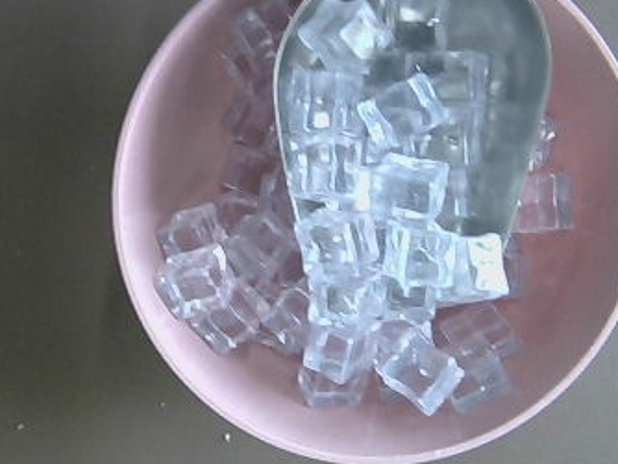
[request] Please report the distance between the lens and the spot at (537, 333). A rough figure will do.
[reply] Looks like 14 inches.
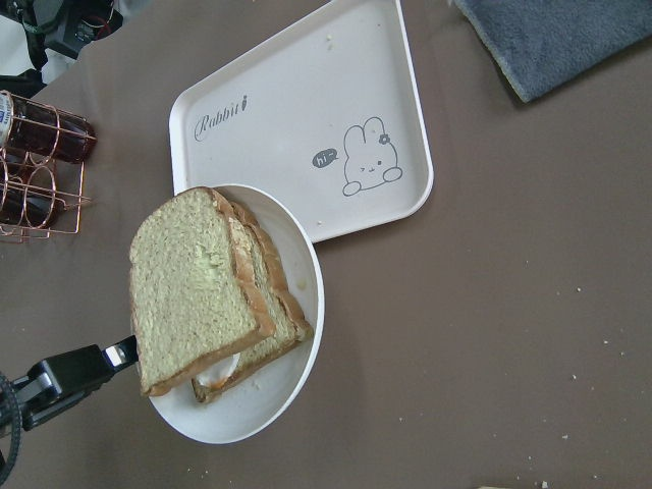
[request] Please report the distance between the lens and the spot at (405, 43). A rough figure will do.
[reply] Looks like 16 inches.
